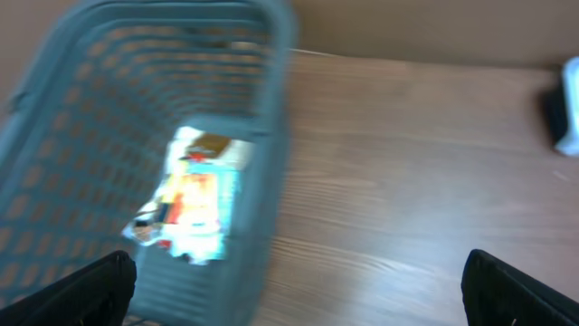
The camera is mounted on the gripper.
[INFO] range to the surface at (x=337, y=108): 56.7 centimetres
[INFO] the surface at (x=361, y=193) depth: 50.3 centimetres
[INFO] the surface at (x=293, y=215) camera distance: 50.9 centimetres
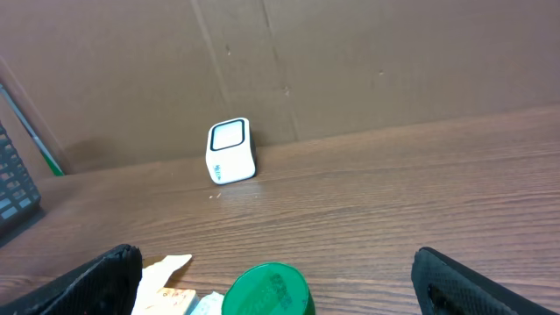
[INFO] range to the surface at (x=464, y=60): 50.0 centimetres
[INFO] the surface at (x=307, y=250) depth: 35.0 centimetres
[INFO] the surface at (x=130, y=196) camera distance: 62.6 centimetres
